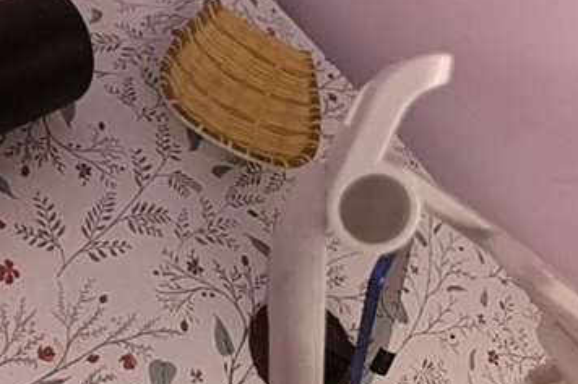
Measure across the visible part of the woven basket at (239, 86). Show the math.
Physical size: about 16.6 cm
Edge pixels: (170, 46), (319, 130)
Size in the image = sqrt((319 - 170)^2 + (130 - 46)^2) = 171 px
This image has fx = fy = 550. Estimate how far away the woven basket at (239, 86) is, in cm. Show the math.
Depth = focal length * physical size / size in the image = 550 * 16.6 / 171 = 53.4 cm
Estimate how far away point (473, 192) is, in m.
0.703
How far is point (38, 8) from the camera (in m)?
0.345
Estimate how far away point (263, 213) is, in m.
0.489
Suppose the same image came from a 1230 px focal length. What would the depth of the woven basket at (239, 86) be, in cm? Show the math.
Depth = focal length * physical size / size in the image = 1230 * 16.6 / 171 = 119.4 cm
